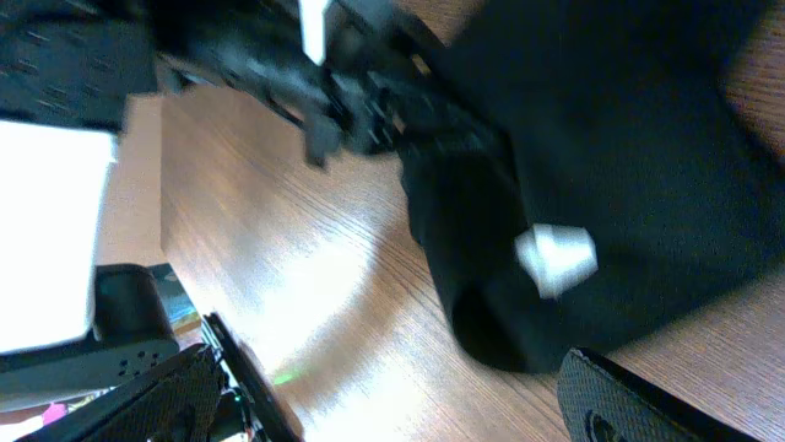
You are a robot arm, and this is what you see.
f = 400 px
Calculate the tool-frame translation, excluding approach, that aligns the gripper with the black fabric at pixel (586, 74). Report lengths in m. right 0.108 meters / up 0.054 meters
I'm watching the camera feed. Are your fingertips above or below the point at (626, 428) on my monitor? above
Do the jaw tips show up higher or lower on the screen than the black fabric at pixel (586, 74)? lower
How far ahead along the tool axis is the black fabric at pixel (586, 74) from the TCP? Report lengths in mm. 161 millimeters
